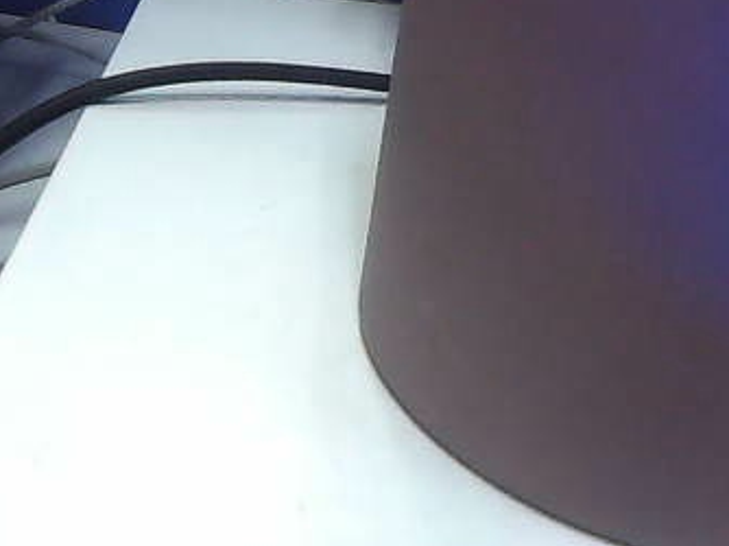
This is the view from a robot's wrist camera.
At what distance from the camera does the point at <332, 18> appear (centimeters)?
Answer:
54 cm
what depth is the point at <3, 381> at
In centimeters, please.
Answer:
26 cm
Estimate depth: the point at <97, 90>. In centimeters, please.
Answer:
40 cm
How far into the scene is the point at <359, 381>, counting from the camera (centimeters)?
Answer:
28 cm
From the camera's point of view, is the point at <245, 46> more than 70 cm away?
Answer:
no
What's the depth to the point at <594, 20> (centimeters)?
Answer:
19 cm
